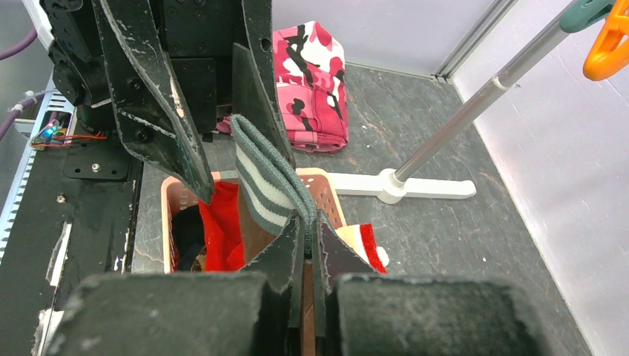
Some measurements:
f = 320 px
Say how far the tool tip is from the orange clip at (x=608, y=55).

About 6.5 inches

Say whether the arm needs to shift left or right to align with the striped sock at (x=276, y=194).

Left

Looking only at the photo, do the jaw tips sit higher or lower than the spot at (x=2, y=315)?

Higher

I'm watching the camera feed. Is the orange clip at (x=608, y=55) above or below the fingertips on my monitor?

Above

